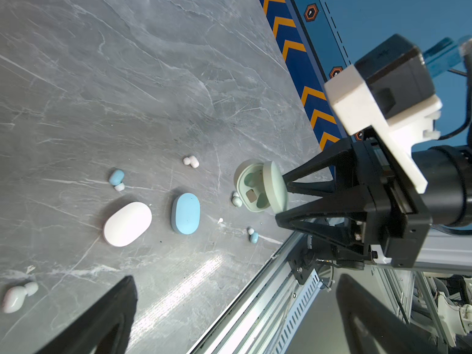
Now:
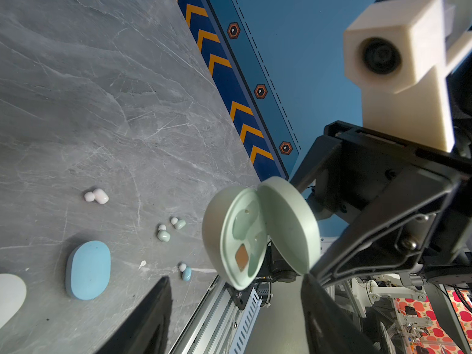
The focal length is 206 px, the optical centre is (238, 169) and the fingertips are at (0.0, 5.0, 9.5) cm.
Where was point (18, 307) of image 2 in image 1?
[146, 228]
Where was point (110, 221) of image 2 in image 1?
[199, 182]
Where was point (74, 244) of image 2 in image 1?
[176, 194]
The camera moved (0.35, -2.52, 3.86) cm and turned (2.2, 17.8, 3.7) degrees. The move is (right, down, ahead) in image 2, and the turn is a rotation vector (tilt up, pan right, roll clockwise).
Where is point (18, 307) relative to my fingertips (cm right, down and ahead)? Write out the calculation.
Same point in image 1: (146, 228)
Lens distortion: small
Corrected for the turn = (146, 228) rotated by (-2.2, -17.8, -3.7) degrees = (57, 261)
Disparity in y = 261 − 307 = -46 px
Pixels from centre = 261 − 169 = 92 px
Depth = (focal length × move down − pixels from centre × move ahead) ÷ disparity = (206 × (-2.52) − 92 × 3.86) ÷ (-46) = (-519.12 − 355.12) ÷ (-46) = -874.24 ÷ (-46) = 19.0 cm
Right of the camera ≈ -20.3 cm
Down from the camera ≈ 12.0 cm
From the fingertips = (right, down, depth) − fingertips = (-20.3, 12.0, 19.0) − (0.0, 5.0, 9.5) = (-20.3, 7.0, 9.5) cm
Between the fingers? no
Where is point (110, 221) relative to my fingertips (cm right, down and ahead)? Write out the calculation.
Same point in image 1: (199, 182)
Lens distortion: small, but non-square pixels can throw off triangulation
Depth ≈ 29.3 cm
Right of the camera ≈ -18.2 cm
Down from the camera ≈ 6.9 cm
From the fingertips = (right, down, depth) − fingertips = (-18.2, 6.9, 29.3) − (0.0, 5.0, 9.5) = (-18.2, 1.9, 19.8) cm
Between the fingers? no
